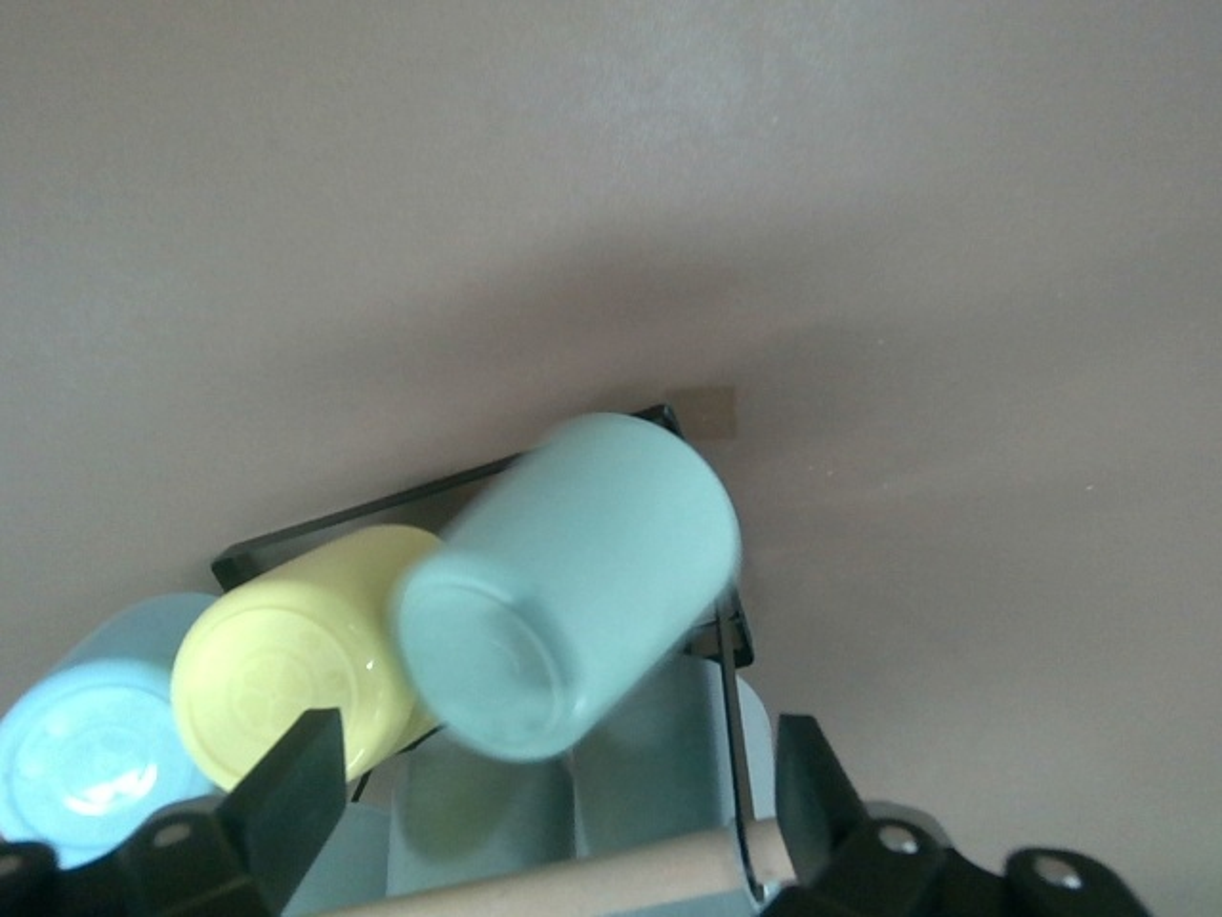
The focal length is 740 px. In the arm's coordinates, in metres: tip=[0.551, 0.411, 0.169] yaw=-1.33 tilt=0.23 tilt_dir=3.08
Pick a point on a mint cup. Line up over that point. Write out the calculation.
Mint cup: pixel (564, 585)
Where the gripper would land: (574, 690)
Offset right in the picture ≈ -0.003 m
Offset up in the picture ≈ 0.021 m
Picture right, in the arm's axes = (cos(yaw), sin(yaw)) = (cos(-1.33), sin(-1.33)) = (0.238, -0.971)
Picture up, in the arm's axes = (-sin(yaw), cos(yaw)) = (0.971, 0.238)
Move = offset right × picture right + offset up × picture up = -0.003 × (0.238, -0.971) + 0.021 × (0.971, 0.238) = (0.020, 0.008) m
Target = tip + move = (0.551, 0.411) + (0.020, 0.008) = (0.571, 0.419) m
Length of the move = √(0.020² + 0.008²) = 0.022 m
Lined up before moving (within 0.02 m)? 0.022 ≥ 0.02, so no
